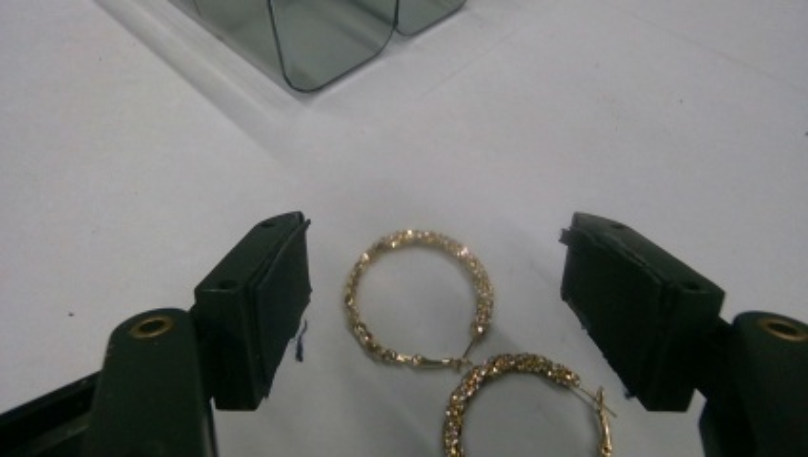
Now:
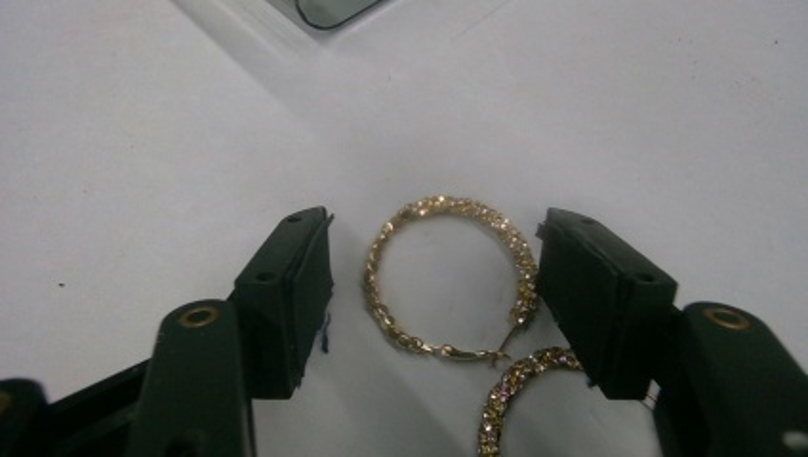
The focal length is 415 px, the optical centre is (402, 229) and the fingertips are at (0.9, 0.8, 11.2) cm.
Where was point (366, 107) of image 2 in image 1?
[344, 157]
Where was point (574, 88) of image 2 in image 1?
[520, 139]
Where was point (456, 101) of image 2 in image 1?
[420, 151]
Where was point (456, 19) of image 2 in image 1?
[419, 84]
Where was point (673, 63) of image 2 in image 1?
[600, 118]
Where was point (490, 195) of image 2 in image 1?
[452, 228]
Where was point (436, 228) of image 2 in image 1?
[405, 257]
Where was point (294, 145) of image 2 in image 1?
[281, 190]
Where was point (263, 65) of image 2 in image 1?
[254, 123]
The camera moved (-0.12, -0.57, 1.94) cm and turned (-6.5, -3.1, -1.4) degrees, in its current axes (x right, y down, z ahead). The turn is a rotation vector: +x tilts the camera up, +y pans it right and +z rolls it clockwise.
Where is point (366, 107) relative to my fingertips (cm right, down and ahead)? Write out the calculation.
Match in image 1: (344, 157)
Lens distortion: small
Corrected for the turn = (344, 157) rotated by (6.5, 3.1, 1.4) degrees = (368, 107)
Shift in x = 368 - 366 = 2 px, too small to triangulate
Depth by eye: about 13.4 cm
Right of the camera = (x - centre x) * depth / focal length = (366 - 402) * 13.4 / 415 = -1.2 cm
Down from the camera = (y - centre y) * depth / focal length = (107 - 229) * 13.4 / 415 = -3.9 cm
From the fingertips = (right, down, depth) - fingertips = (-1.2, -3.9, 13.4) - (0.9, 0.8, 11.2) = (-2.1, -4.7, 2.2) cm
Between the fingers? no
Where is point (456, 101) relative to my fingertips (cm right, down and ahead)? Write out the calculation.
Match in image 1: (420, 151)
Lens distortion: small
Corrected for the turn = (420, 151) rotated by (6.5, 3.1, 1.4) degrees = (446, 101)
Shift in x = 446 - 456 = -10 px
Pixels from centre = 446 - 402 = 44 px
Depth = (focal length * move right - pixels from centre * move ahead) / shift = (415 * (-0.12) - 44 * 1.94) / (-10) = (-49.8 - 85.36) / (-10) = -135.16 / (-10) = 13.5 cm
Right of the camera = (x - centre x) * depth / focal length = (456 - 402) * 13.5 / 415 = 1.8 cm
Down from the camera = (y - centre y) * depth / focal length = (101 - 229) * 13.5 / 415 = -4.2 cm
From the fingertips = (right, down, depth) - fingertips = (1.8, -4.2, 13.5) - (0.9, 0.8, 11.2) = (0.9, -5.0, 2.3) cm
Between the fingers? no
